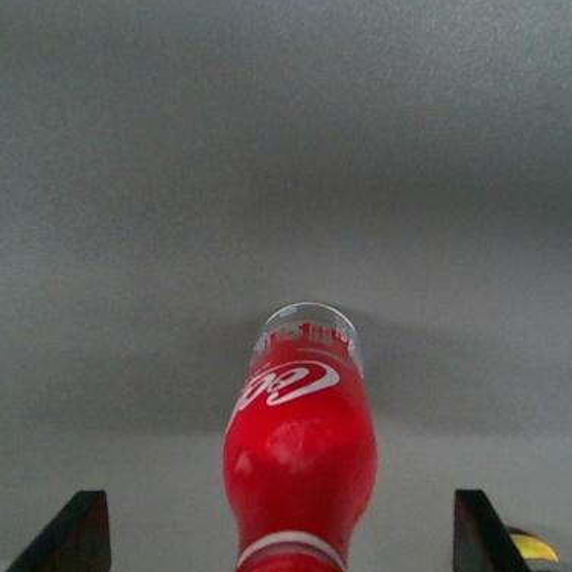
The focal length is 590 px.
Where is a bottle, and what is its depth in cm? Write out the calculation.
Pixel: (298, 448)
Opposite edges: (225, 483), (373, 483)
Size in the image = 373 - 225 = 148 px
Actual size ≈ 4.2 cm
Distance from the camera = focal length × actual size / size in the image = 590 × 4.2 / 148 = 16.7 cm
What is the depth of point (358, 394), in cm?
19.6
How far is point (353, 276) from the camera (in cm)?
28.3
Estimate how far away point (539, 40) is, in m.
0.256
